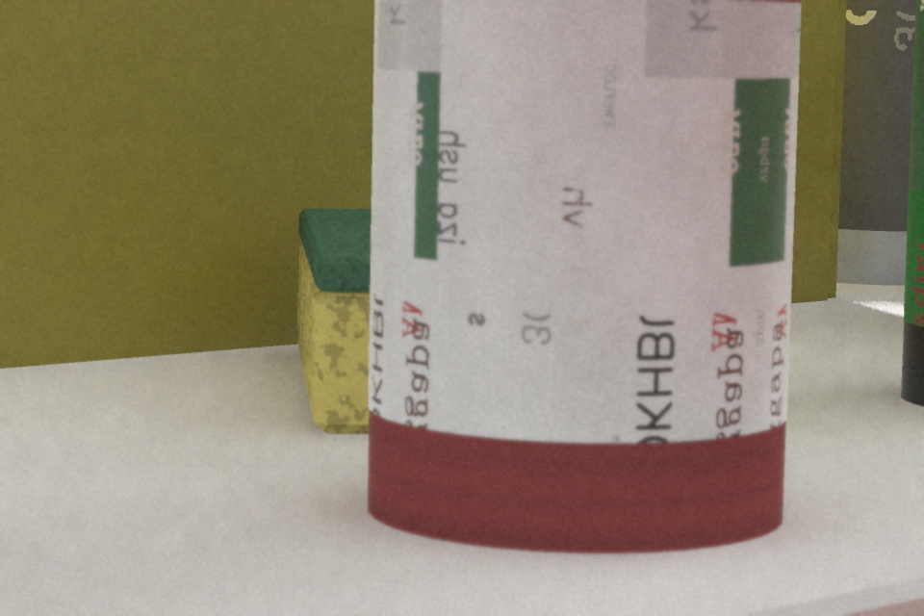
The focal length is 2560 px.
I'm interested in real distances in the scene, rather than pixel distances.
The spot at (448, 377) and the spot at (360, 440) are 9 cm apart.
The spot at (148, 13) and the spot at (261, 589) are 23 cm apart.
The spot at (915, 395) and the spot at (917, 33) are 7 cm apart.
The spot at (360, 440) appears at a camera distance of 43 cm.
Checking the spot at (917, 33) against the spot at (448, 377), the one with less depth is the spot at (448, 377).
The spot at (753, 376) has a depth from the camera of 35 cm.
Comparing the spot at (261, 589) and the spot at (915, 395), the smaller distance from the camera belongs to the spot at (261, 589).
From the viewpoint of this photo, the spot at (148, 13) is 52 cm away.
